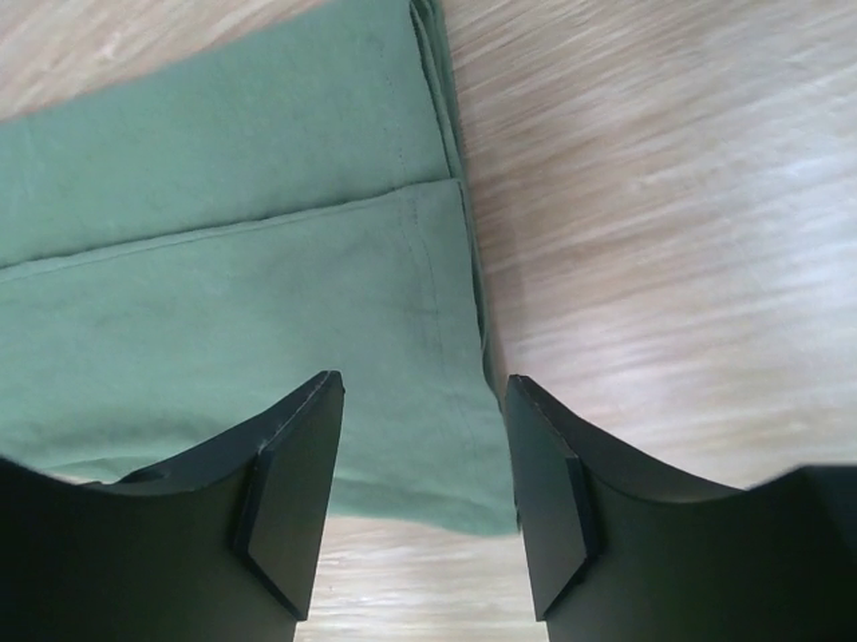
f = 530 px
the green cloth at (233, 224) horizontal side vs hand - left
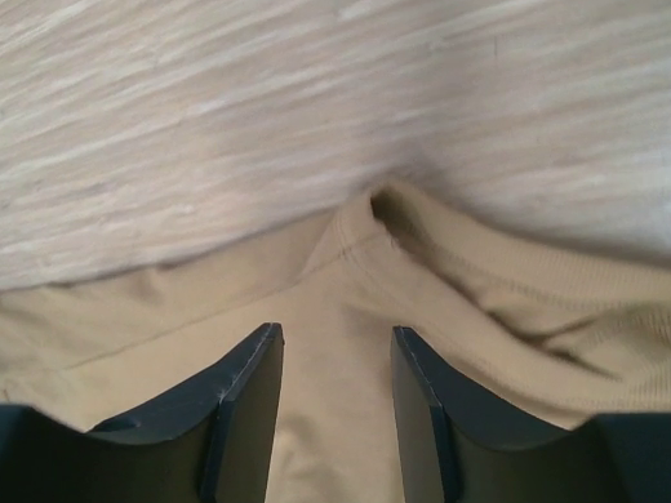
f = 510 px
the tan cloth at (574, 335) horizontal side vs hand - right
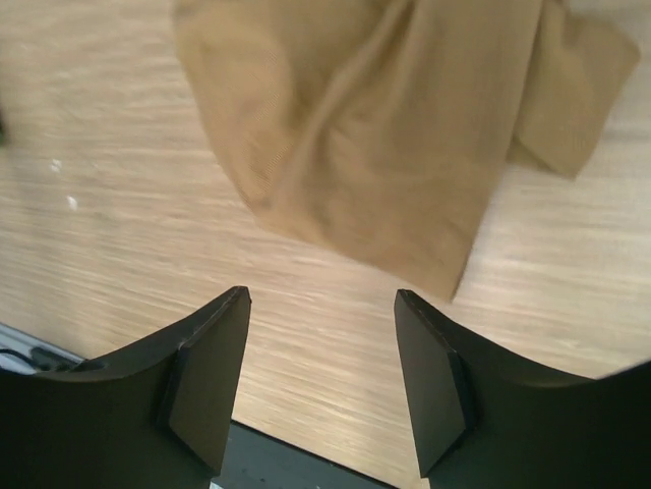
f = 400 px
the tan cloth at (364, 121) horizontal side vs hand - right
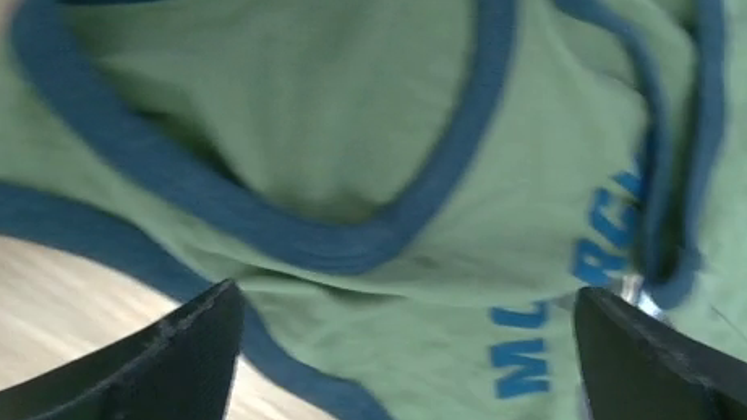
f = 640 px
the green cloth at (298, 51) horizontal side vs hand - left
